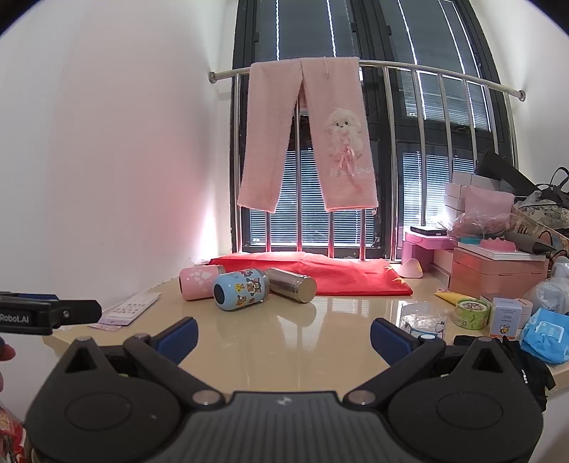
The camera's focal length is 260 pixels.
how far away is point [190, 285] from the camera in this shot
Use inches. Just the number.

24.4

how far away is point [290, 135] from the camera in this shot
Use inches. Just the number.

40.0

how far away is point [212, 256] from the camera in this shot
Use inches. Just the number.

46.8

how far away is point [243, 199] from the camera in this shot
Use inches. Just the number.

40.6

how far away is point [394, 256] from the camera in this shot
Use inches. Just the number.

41.8

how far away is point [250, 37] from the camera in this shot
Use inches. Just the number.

41.9

